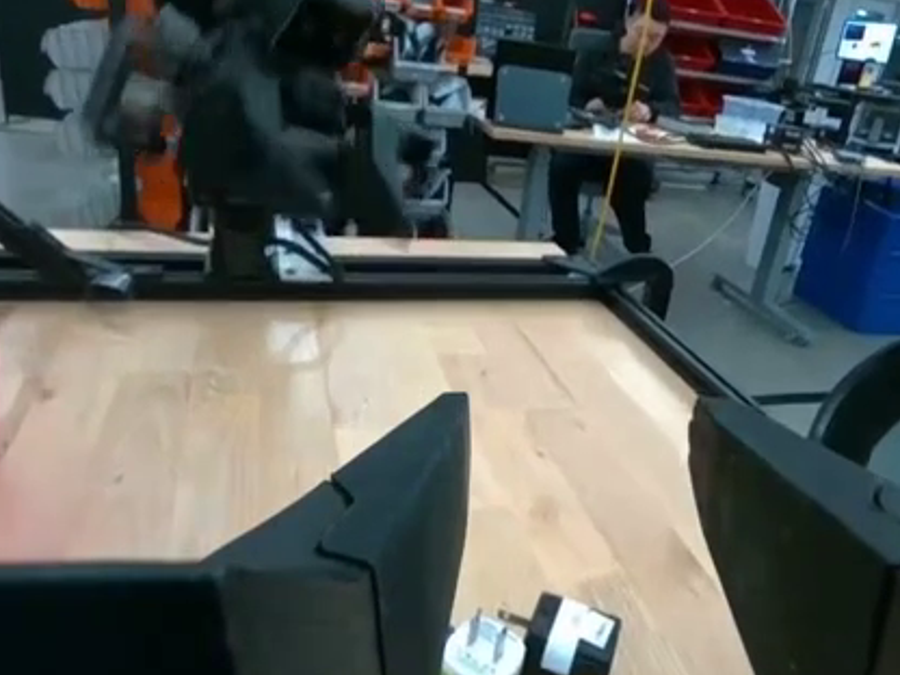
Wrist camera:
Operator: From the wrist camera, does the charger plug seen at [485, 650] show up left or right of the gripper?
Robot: left
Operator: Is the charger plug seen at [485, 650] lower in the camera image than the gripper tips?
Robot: yes
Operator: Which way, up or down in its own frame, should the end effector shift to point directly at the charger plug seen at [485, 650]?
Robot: down
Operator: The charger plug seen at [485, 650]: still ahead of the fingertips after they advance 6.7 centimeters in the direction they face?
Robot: yes
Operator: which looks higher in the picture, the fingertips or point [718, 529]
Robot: the fingertips
